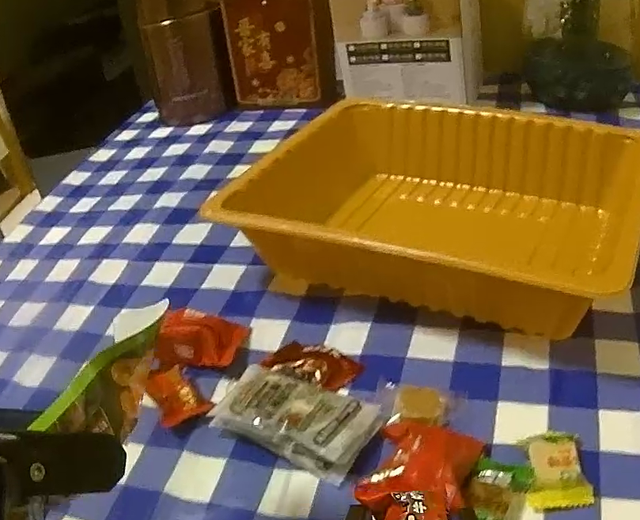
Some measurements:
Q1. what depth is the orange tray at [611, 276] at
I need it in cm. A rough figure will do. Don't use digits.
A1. twenty-seven centimetres

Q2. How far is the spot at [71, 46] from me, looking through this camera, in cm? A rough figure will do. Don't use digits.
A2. ninety-two centimetres

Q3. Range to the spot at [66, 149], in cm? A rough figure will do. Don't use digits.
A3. one hundred five centimetres

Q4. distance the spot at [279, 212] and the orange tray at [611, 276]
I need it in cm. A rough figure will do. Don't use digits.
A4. twenty-five centimetres

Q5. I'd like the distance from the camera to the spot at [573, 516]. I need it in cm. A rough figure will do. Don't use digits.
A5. twenty-four centimetres

